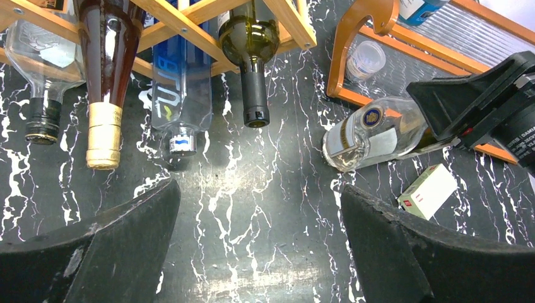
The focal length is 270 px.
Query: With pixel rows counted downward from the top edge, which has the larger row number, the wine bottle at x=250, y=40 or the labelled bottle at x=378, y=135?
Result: the labelled bottle
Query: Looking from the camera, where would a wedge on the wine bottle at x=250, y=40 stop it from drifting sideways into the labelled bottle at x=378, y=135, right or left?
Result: right
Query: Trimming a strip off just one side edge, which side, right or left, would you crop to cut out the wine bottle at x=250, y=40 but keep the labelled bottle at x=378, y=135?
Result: left
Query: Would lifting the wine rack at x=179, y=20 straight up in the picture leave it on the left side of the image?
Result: yes
